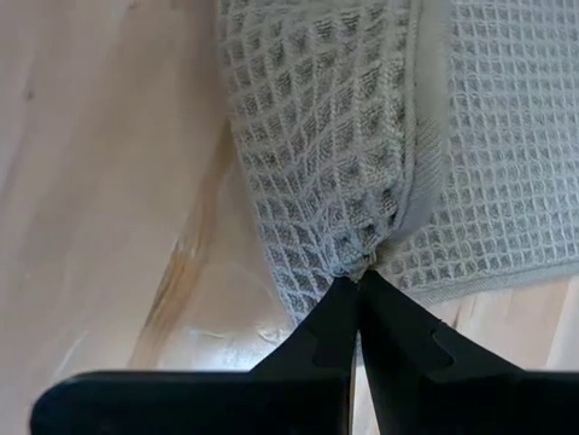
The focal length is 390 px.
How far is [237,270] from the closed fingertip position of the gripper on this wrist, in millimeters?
51

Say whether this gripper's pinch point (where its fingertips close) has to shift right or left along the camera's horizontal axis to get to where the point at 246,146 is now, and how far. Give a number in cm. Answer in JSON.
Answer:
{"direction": "left", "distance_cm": 3.4}

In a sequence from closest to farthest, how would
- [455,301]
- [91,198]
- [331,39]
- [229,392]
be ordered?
[229,392] < [331,39] < [91,198] < [455,301]

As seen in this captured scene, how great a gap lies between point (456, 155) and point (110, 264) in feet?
0.448

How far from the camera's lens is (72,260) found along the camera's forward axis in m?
0.131

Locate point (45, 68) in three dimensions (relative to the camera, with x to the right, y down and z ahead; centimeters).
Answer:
(-7.6, -4.7, 13.0)

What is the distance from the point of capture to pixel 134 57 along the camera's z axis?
13.5 cm

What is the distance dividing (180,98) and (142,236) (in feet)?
0.159

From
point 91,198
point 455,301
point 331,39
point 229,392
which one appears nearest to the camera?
point 229,392

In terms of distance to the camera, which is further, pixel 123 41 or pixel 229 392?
pixel 123 41

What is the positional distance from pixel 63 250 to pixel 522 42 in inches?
7.76

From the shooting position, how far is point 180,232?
138mm

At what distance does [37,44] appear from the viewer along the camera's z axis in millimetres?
129

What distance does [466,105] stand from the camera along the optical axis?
0.518 ft

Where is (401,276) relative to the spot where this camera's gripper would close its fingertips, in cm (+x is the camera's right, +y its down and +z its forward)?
(2.5, 0.3, 4.5)

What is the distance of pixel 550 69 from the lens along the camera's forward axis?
16.7 centimetres

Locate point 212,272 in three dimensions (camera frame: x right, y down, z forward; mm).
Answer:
(-26, 19, 140)

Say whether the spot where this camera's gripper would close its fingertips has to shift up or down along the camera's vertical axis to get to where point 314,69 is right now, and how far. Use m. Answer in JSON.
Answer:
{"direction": "up", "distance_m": 0.062}

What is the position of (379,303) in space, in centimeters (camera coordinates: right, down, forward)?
(1.9, 1.8, 8.2)

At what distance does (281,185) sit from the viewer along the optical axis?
124mm

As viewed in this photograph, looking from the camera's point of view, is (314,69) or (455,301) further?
(455,301)

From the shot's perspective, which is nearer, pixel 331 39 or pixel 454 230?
pixel 331 39

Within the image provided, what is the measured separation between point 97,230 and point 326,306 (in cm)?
8.8

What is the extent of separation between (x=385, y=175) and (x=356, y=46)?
0.037m

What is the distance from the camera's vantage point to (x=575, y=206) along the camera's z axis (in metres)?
0.172

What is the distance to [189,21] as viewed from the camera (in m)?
0.139

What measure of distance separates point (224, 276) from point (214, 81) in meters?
0.068
